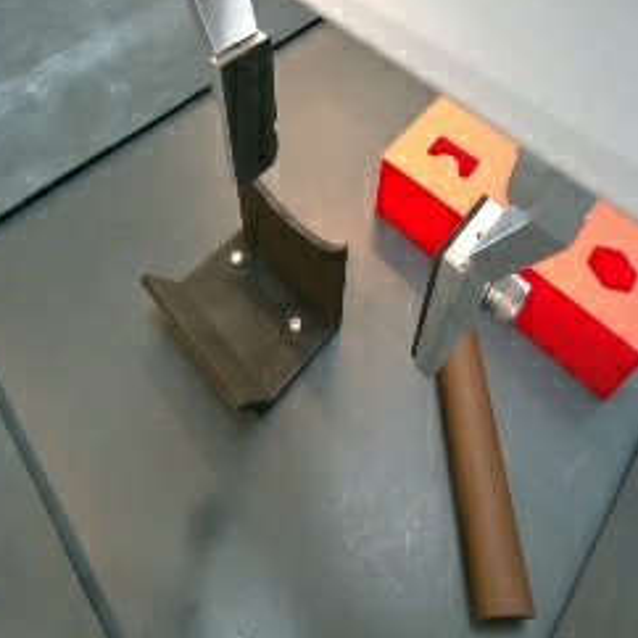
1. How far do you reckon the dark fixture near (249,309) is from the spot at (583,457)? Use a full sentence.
The spot at (583,457) lies at a distance from the dark fixture near (249,309) of about 10.5 inches.
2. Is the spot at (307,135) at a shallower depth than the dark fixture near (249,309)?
No
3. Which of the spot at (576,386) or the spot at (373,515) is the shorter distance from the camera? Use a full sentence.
Between the spot at (576,386) and the spot at (373,515), the one that comes first in depth is the spot at (373,515).
